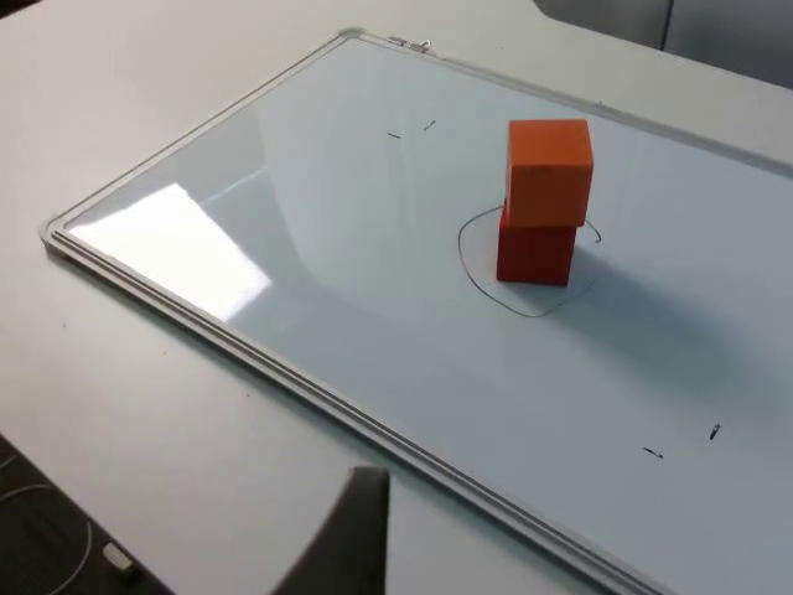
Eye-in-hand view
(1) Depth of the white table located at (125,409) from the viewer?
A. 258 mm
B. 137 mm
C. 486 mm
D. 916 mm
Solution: C. 486 mm
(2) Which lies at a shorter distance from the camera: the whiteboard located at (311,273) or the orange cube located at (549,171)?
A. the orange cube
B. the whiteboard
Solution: A. the orange cube
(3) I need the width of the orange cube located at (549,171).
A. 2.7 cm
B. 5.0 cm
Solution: B. 5.0 cm
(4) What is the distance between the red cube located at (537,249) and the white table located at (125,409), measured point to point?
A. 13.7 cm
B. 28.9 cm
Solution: B. 28.9 cm
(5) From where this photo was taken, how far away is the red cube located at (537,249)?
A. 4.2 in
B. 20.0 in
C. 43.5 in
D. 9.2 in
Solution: B. 20.0 in
